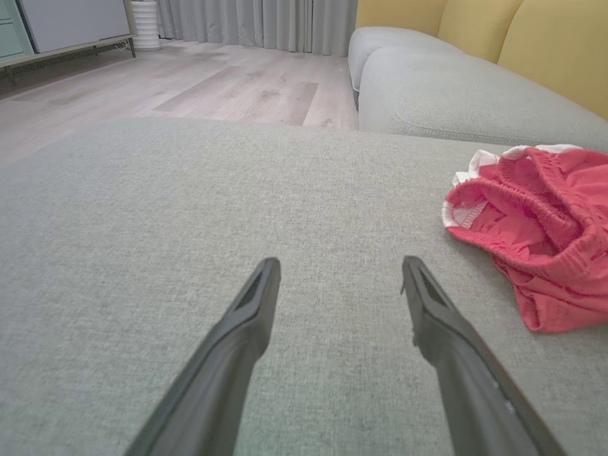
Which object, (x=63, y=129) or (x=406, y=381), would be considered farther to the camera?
(x=63, y=129)

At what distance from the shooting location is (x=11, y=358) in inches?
5.70

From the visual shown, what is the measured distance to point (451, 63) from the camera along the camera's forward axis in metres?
0.936

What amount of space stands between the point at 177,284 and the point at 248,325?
110 millimetres

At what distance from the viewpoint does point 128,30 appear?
2.460 m

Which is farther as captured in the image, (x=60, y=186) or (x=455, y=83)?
(x=455, y=83)

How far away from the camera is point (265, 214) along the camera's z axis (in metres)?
0.223

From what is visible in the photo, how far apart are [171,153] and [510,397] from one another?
1.049 ft

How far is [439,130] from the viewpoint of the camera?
548 millimetres

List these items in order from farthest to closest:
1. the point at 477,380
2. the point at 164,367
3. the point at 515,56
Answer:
the point at 515,56, the point at 164,367, the point at 477,380

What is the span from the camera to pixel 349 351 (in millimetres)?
142

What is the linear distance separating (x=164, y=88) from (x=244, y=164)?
6.202ft

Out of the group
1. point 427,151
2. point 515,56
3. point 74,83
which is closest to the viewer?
point 427,151

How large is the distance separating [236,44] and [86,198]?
12.107 feet

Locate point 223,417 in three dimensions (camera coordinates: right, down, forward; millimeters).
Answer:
(-16, 38, 63)

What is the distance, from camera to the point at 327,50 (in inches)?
128.36

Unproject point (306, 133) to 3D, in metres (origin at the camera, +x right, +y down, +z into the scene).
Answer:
(0.004, -0.110, 0.368)

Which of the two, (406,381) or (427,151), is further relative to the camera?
(427,151)

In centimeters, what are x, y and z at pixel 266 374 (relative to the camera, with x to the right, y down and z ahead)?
(-1.6, 6.5, 13.6)

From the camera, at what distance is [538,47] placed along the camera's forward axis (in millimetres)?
1043

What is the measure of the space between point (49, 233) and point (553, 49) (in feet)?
4.555

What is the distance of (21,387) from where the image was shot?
13.5 centimetres

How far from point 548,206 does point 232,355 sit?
18.7 centimetres
